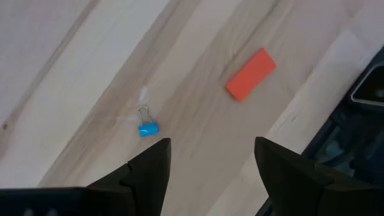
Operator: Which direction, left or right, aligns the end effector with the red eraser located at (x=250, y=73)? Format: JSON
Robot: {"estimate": "right"}
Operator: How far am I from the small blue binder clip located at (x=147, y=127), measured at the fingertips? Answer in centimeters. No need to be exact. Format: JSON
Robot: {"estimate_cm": 7}
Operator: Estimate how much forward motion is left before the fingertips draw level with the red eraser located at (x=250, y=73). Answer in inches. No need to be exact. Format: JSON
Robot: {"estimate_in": 3}
